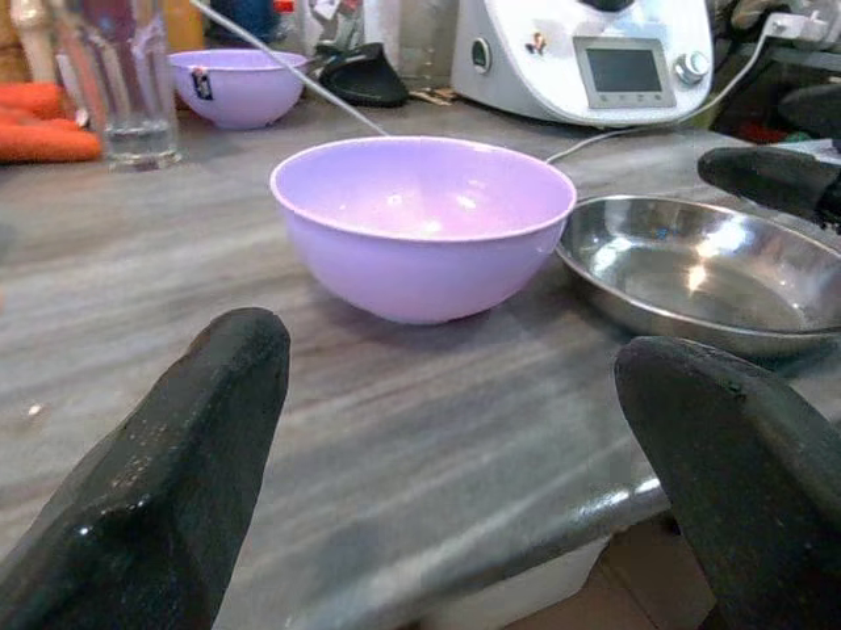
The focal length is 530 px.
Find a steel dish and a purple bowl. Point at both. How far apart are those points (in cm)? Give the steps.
Steel dish: at (710, 269), depth ≈ 29.9 cm
Purple bowl: at (422, 217), depth ≈ 30.7 cm
Gap in the image plane ≈ 16.6 cm
Depth gap = 30.7 − 29.9 = 0.8 cm
Distance = √(gap in the image plane² + depth gap²) = √(16.6² + 0.8²) = 16.6 cm
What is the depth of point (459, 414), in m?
0.209
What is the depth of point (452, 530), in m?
0.165
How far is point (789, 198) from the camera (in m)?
0.275
